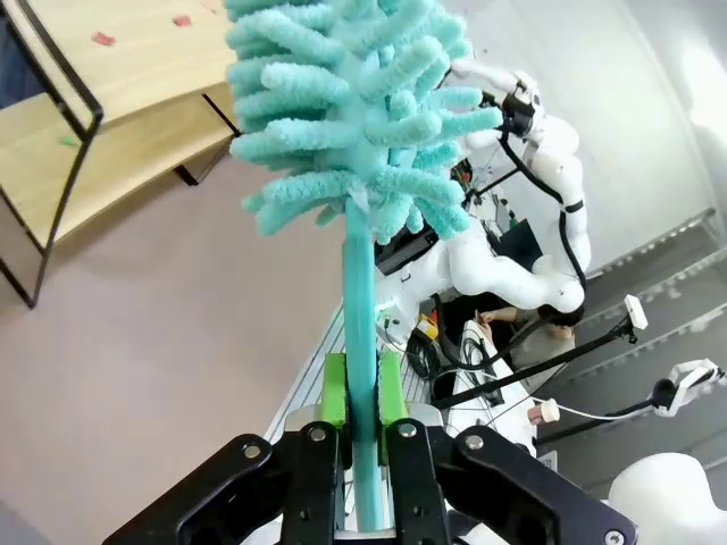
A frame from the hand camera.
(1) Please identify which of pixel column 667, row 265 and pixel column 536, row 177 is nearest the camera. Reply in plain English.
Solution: Between pixel column 667, row 265 and pixel column 536, row 177, the lens is nearest to pixel column 536, row 177.
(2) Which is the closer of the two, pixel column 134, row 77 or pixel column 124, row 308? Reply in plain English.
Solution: Depth-wise, of pixel column 134, row 77 and pixel column 124, row 308, the nearer is pixel column 134, row 77.
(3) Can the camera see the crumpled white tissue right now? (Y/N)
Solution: N
